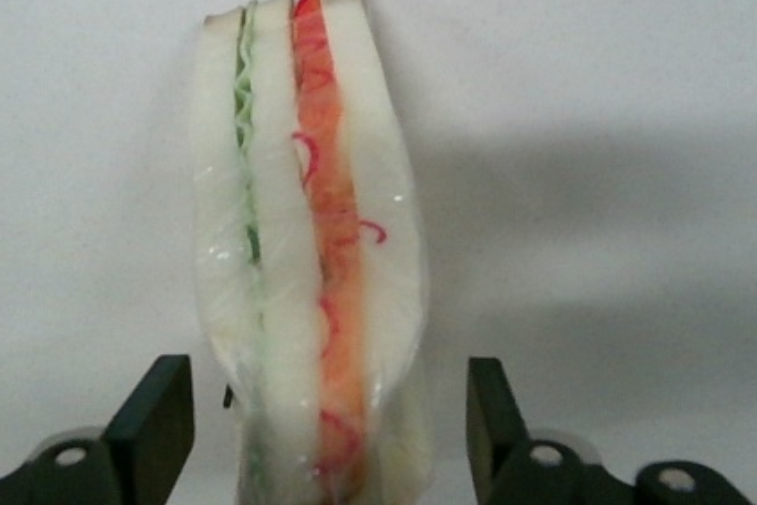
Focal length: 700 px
Lining the jaws up with the sandwich @ <317, 244> requires a translation of 0 cm to the left and 4 cm up.
